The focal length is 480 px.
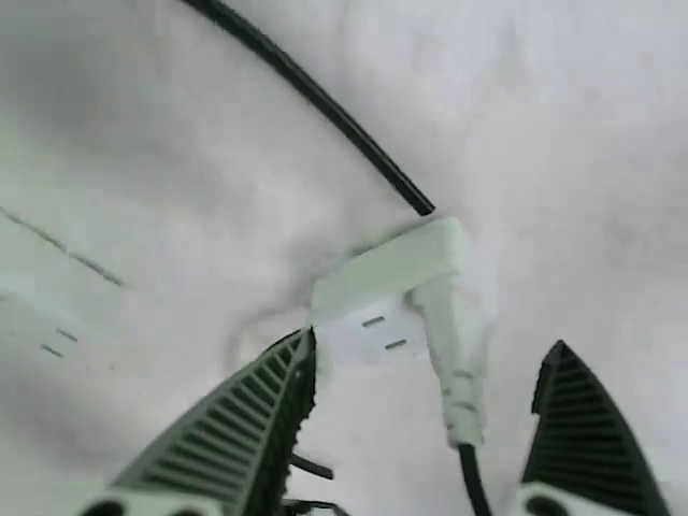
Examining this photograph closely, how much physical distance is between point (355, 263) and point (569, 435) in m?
0.079

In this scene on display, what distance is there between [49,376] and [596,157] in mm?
223

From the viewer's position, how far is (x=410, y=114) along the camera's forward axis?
124 millimetres

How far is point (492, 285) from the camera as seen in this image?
15.6 cm

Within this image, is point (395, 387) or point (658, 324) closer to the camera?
point (658, 324)

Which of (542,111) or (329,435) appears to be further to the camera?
(329,435)

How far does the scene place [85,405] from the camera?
8.70 inches

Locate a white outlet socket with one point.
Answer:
(371, 312)

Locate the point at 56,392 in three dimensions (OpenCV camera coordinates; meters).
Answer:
(-0.128, 0.060, 0.217)

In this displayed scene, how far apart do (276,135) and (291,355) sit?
5.9 centimetres

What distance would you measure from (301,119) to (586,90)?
2.77 inches

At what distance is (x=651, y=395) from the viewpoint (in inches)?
7.23

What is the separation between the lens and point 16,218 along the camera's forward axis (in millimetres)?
159

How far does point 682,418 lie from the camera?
0.626 feet

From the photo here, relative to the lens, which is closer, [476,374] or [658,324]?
[476,374]

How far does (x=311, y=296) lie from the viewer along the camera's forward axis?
0.167 m

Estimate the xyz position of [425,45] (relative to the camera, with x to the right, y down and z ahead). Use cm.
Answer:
(1.9, -5.0, 11.4)

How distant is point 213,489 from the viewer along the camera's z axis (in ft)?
0.263
